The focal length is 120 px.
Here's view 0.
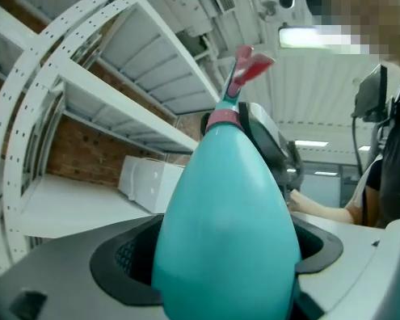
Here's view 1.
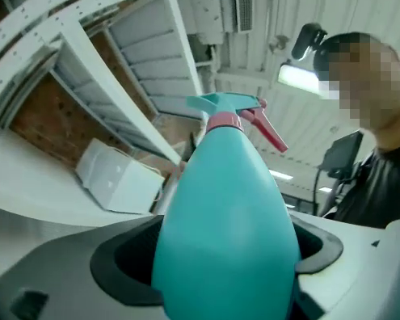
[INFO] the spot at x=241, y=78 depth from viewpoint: 50.8 in
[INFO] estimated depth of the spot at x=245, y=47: 41.9 in
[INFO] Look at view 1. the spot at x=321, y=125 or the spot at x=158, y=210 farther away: the spot at x=321, y=125
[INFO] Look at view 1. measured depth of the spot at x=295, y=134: 71.9 in
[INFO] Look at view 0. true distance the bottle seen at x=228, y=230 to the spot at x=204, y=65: 66.7 in
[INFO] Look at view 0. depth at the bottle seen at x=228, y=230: 2.4 in
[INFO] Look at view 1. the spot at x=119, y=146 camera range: 41.8 in
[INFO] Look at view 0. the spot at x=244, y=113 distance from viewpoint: 3.0 in
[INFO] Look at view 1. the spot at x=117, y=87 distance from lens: 12.9 in
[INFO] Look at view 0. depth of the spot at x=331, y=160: 98.8 in
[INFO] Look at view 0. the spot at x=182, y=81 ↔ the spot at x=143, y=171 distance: 25.3 in
